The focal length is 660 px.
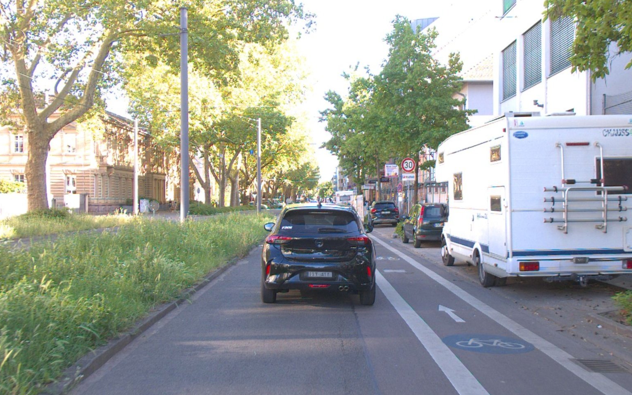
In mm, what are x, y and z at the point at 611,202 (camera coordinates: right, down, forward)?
(4580, 67, 10186)

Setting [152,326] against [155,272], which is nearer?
[152,326]

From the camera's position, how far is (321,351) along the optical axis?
7.09 meters

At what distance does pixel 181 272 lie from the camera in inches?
417

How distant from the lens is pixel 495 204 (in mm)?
11239

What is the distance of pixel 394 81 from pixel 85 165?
164 ft

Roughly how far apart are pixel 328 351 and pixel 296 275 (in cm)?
105

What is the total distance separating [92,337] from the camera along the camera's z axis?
6.61 m

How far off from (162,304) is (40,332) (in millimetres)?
3118

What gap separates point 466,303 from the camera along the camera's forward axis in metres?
10.8

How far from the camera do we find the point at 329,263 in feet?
29.5

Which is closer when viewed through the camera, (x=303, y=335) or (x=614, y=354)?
(x=614, y=354)

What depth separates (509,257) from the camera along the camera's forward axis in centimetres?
1036

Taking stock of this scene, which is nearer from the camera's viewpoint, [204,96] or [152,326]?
[152,326]

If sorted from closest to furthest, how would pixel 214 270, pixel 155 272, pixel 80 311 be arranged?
1. pixel 80 311
2. pixel 155 272
3. pixel 214 270

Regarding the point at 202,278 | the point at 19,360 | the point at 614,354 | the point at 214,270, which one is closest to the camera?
the point at 19,360

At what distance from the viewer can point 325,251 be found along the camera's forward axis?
29.5 ft

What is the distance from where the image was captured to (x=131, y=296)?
8.53 m

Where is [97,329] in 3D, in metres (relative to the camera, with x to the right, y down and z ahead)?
(-2.06, 1.19, 6.31)

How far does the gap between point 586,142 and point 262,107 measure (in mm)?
67352

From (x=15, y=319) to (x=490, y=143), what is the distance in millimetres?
8144

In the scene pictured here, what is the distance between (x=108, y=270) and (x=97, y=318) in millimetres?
3680

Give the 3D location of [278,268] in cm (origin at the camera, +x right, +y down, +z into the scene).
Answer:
(-51, 91, 898)
